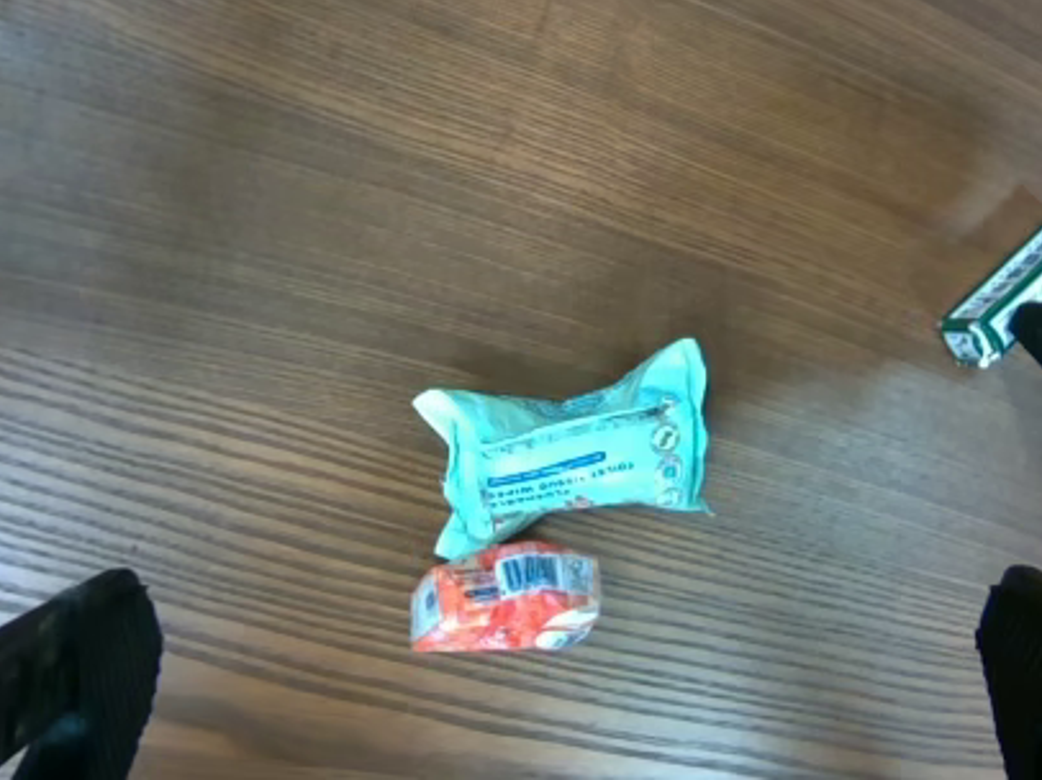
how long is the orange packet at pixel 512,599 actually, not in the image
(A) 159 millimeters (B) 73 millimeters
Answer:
B
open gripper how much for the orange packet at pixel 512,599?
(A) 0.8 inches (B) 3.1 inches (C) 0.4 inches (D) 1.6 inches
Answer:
D
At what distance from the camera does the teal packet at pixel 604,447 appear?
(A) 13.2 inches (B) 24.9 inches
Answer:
A
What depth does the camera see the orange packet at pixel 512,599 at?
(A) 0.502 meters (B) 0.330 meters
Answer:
B
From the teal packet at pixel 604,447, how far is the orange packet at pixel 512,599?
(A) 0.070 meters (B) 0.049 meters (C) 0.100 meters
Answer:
A
